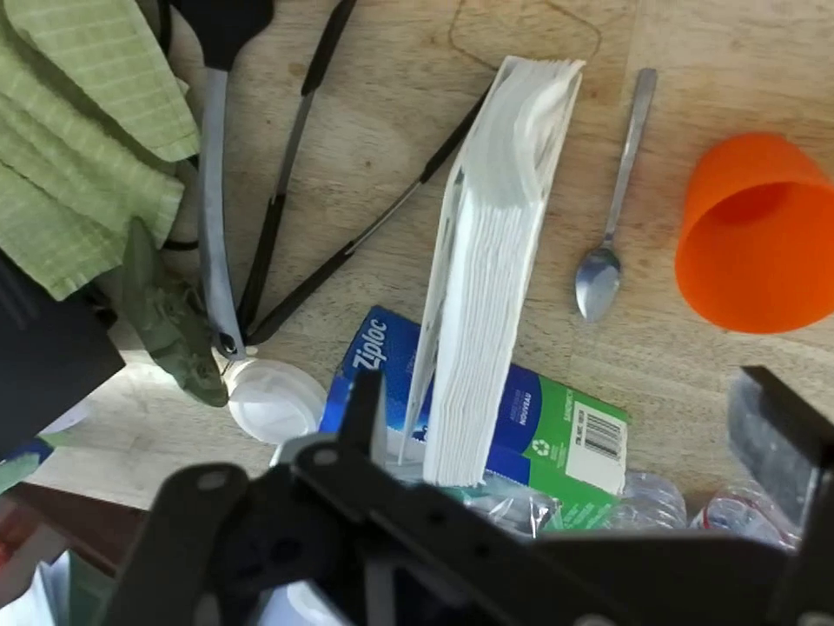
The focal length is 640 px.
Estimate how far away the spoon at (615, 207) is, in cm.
36.9
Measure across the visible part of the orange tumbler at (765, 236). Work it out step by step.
Physical size ≈ 7.7 cm
Opposite edges: (693, 308), (826, 178)
Size in pixels = sqrt((826 - 693)^2 + (308 - 178)^2) = 186 px
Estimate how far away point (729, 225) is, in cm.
35.4
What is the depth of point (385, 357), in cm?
41.8
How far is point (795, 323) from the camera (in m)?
0.29
